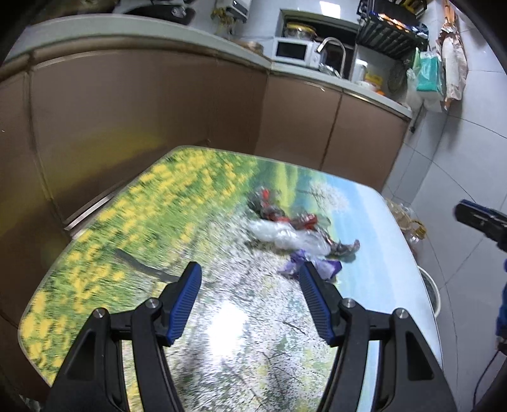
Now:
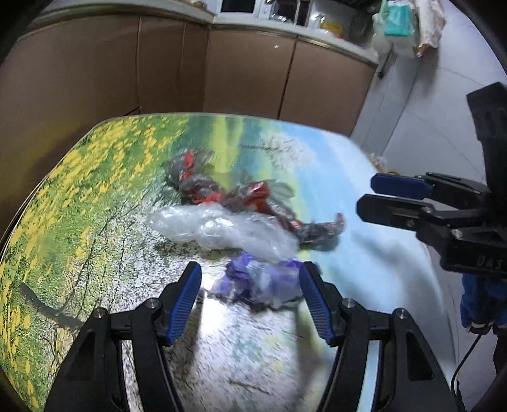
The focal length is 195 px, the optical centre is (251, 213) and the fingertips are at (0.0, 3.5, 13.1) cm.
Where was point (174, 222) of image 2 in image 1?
[263, 227]
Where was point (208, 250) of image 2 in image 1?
[280, 248]
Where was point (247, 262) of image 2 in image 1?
[304, 253]
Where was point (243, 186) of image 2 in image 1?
[303, 215]
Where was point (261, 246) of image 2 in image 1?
[312, 247]
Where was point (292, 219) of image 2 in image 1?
[328, 238]
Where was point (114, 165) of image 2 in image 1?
[204, 185]
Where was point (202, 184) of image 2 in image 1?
[276, 211]
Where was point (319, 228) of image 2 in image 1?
[343, 246]
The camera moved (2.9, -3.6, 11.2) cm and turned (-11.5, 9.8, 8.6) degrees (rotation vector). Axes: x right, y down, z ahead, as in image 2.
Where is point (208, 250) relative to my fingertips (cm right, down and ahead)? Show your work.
Match in image 1: (280, 248)
Lens distortion: small
Corrected for the turn = (280, 248) rotated by (11.5, -9.8, -8.6) degrees = (248, 206)
Shift in y = 206 − 250 = -44 px
Pixels from centre = 206 − 213 = -7 px
Depth = (focal length × move down − pixels from centre × move ahead) / shift = (195 × (-3.6) − (-7) × 11.2) / (-44) = (-702 − (-78.4)) / (-44) = -623.6 / (-44) = 14.2 cm
Right of the camera = (x − centre x) × depth / focal length = (208 − 251) × 14.2 / 195 = -3.1 cm
Down from the camera = (y − centre y) × depth / focal length = (250 − 213) × 14.2 / 195 = 2.7 cm
Offset = (right, down, depth) − fingertips = (-3.1, 2.7, 14.2) − (0.0, 3.5, 13.1) = (-3.1, -0.8, 1.1) cm
Between the fingers? maybe
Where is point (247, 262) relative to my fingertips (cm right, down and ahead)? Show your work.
Match in image 1: (304, 253)
Lens distortion: small
Corrected for the turn = (304, 253) rotated by (11.5, -9.8, -8.6) degrees = (271, 207)
Shift in y = 207 − 262 = -55 px
Pixels from centre = 207 − 213 = -6 px
Depth = (focal length × move down − pixels from centre × move ahead) / shift = (195 × (-3.6) − (-6) × 11.2) / (-55) = (-702 − (-67.2)) / (-55) = -634.8 / (-55) = 11.5 cm
Right of the camera = (x − centre x) × depth / focal length = (247 − 251) × 11.5 / 195 = -0.2 cm
Down from the camera = (y − centre y) × depth / focal length = (262 − 213) × 11.5 / 195 = 2.9 cm
Offset = (right, down, depth) − fingertips = (-0.2, 2.9, 11.5) − (0.0, 3.5, 13.1) = (-0.2, -0.6, -1.6) cm
Between the fingers? yes
